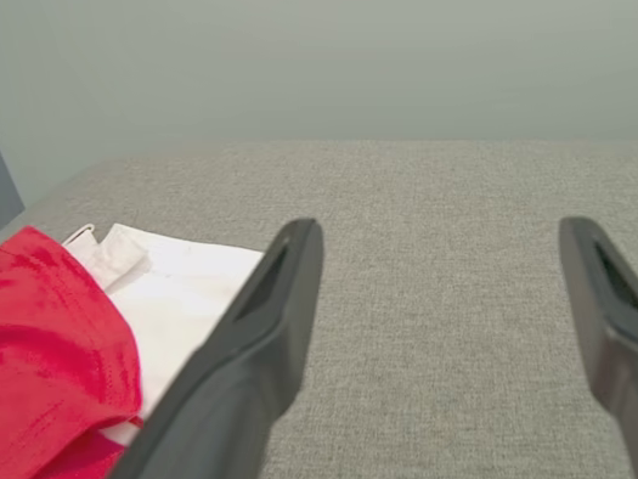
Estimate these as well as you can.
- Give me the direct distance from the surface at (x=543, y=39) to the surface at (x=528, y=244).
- They're about 17.1 inches apart.
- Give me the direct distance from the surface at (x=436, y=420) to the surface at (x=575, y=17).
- They're about 22.1 inches apart.
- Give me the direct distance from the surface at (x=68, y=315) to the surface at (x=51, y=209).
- They're about 6.9 inches apart.
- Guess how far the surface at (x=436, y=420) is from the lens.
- Somewhere near 9.1 inches.
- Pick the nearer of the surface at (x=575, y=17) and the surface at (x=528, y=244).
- The surface at (x=528, y=244).
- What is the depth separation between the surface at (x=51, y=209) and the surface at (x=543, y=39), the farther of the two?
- The surface at (x=543, y=39) is farther by 7.8 inches.
